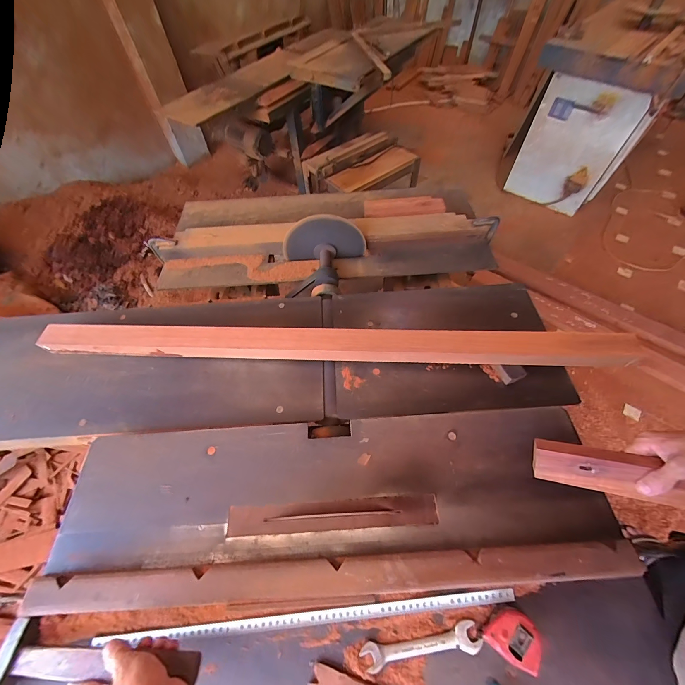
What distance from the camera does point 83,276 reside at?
169.6cm

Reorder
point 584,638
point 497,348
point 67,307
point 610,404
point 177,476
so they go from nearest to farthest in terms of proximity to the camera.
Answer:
1. point 584,638
2. point 177,476
3. point 497,348
4. point 610,404
5. point 67,307

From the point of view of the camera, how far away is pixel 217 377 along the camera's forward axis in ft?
2.165

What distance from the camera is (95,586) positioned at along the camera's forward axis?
0.423 meters

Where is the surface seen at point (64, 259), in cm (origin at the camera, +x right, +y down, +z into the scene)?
(-152.7, -45.8, 166.5)

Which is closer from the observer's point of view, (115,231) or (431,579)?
(431,579)

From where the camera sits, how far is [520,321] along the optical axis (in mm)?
724

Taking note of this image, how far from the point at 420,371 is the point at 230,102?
5.587 ft

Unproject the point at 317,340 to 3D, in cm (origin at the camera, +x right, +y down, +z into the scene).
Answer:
(-5.3, -0.4, 63.5)

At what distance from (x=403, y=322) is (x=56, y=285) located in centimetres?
195.0

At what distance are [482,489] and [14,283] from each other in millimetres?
2255

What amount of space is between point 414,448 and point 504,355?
258mm

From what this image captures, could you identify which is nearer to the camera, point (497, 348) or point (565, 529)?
point (565, 529)

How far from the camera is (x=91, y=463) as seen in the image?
0.533 metres

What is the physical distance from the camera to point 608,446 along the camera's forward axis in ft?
4.143

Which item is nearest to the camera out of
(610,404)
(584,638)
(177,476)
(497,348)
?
(584,638)

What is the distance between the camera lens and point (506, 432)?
55.2cm

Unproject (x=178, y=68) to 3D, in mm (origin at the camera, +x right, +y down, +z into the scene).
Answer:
(-965, -1614, 1782)

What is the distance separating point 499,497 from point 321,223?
73.6 centimetres

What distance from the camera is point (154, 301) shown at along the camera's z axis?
66.83 inches

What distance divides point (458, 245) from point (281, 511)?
815 millimetres

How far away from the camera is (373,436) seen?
1.834 feet

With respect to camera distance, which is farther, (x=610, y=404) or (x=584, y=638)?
(x=610, y=404)
